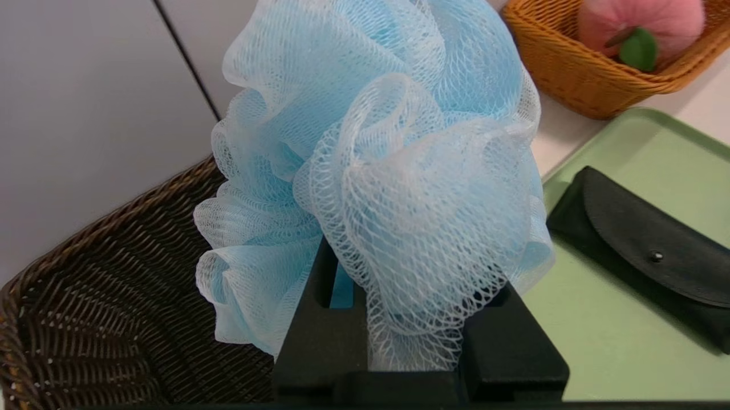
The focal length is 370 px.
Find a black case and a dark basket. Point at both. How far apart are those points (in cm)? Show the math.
Black case: pixel (670, 262), depth ≈ 29.7 cm
Dark basket: pixel (107, 316), depth ≈ 28.5 cm
Offset across the image ≈ 45.3 cm
Depth offset = 29.7 − 28.5 = 1.2 cm
Total distance = √(offset across the image² + depth offset²) = √(45.3² + 1.2²) = 45.3 cm
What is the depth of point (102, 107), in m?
0.232
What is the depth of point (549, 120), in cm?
43.7
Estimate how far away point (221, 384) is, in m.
0.295
